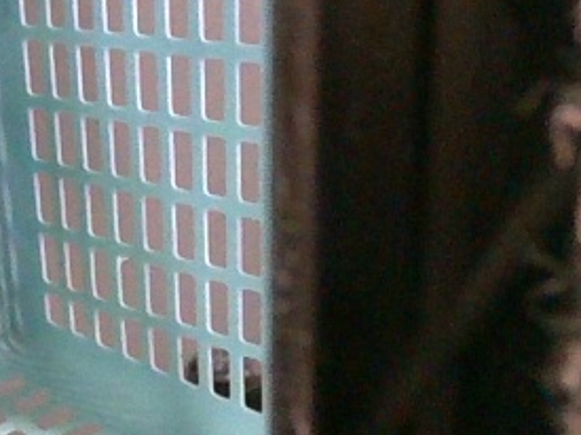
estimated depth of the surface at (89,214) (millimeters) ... 347
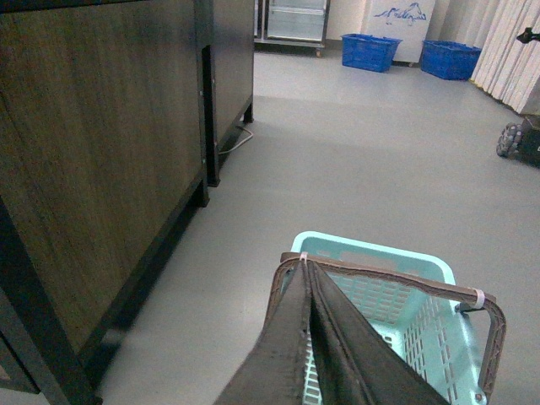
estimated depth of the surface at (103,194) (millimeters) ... 505
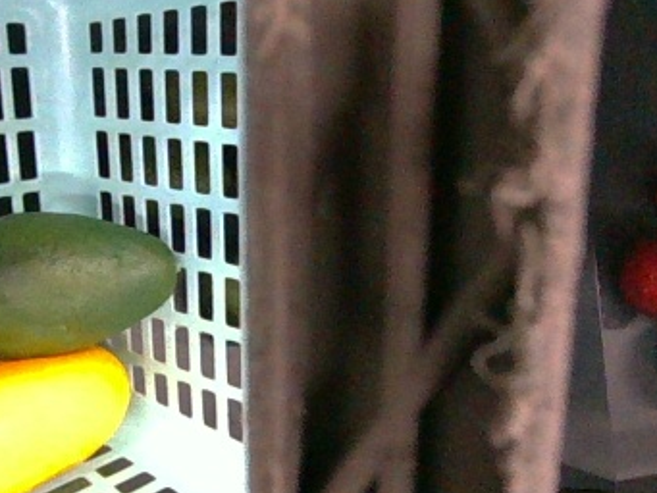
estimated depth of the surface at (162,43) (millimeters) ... 286
